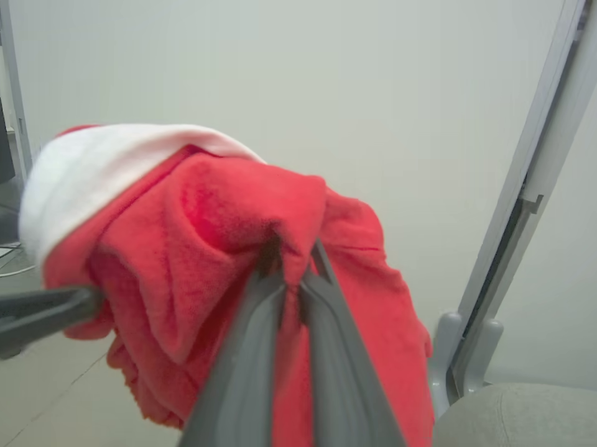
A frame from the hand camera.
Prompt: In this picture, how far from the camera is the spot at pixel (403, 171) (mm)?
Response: 537 mm, roughly.

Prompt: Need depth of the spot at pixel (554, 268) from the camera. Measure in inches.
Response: About 21.7 in from the camera.

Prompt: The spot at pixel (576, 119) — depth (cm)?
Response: Close to 46.0 cm.

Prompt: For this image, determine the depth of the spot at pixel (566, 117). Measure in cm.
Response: Approximately 46.3 cm.

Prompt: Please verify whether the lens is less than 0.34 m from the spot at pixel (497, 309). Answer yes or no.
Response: no

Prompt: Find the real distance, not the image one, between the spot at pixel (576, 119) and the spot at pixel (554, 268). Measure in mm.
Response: Just about 266 mm.

